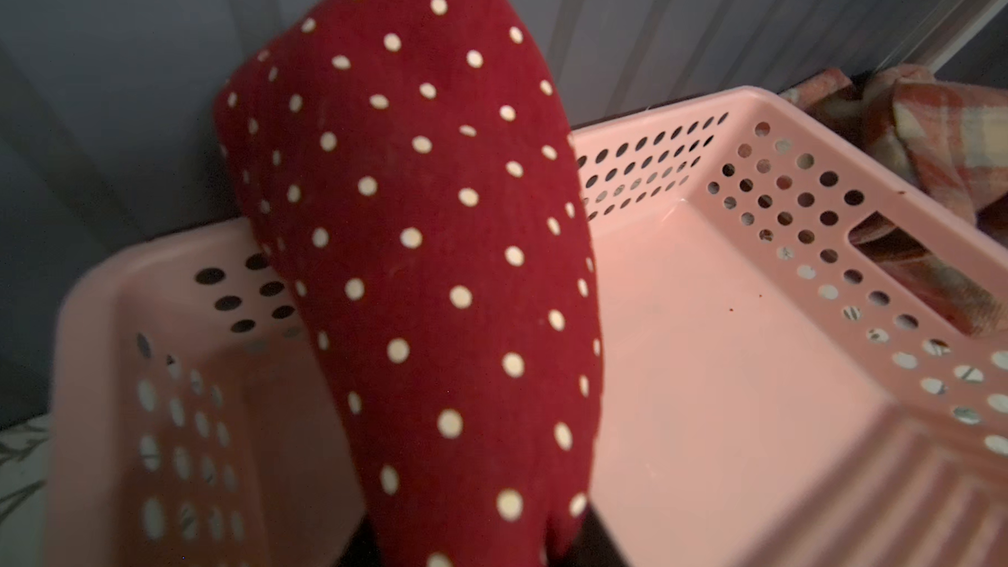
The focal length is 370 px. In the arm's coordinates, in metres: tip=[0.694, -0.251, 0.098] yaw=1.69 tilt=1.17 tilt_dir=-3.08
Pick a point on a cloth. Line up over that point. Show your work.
Cloth: pixel (391, 123)
Going straight down, the gripper lands at: (473, 467)
Error right in the picture ≈ -0.025 m
Error up in the picture ≈ 0.049 m
Picture right, in the arm's axes = (cos(yaw), sin(yaw)) = (cos(1.69), sin(1.69)) = (-0.119, 0.993)
Picture up, in the arm's axes = (-sin(yaw), cos(yaw)) = (-0.993, -0.119)
Move = error right × picture right + error up × picture up = -0.025 × (-0.119, 0.993) + 0.049 × (-0.993, -0.119) = (-0.046, -0.031) m
Target = tip + move = (0.694, -0.251) + (-0.046, -0.031) = (0.648, -0.282) m
Distance to move = √((-0.046)² + (-0.031)²) = 0.055 m
Already lined up (within 0.02 m)? 0.055 ≥ 0.02, so no
